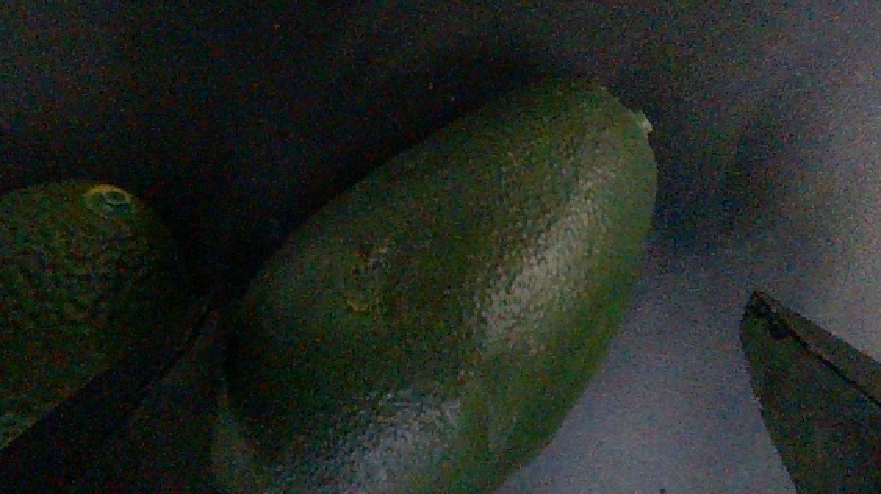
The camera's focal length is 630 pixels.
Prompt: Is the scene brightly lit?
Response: No, it's quite dark.

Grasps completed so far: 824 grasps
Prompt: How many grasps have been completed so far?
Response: 824 grasps

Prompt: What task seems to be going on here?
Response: Picking up green produce.

Prompt: Measure how far the avocado at (437, 335) is from the gripper's fingertips.
Response: 0.6 inches.

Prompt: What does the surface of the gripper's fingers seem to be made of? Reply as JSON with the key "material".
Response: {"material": "plastic or rubber"}

